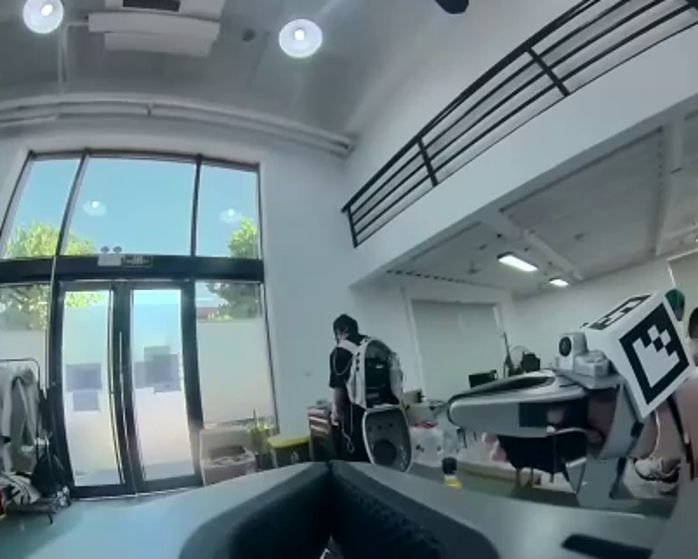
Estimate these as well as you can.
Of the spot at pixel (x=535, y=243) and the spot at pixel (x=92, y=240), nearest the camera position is the spot at pixel (x=92, y=240).
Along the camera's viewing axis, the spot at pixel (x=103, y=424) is 1.97 m out.
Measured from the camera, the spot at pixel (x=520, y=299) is 6.89 m away.
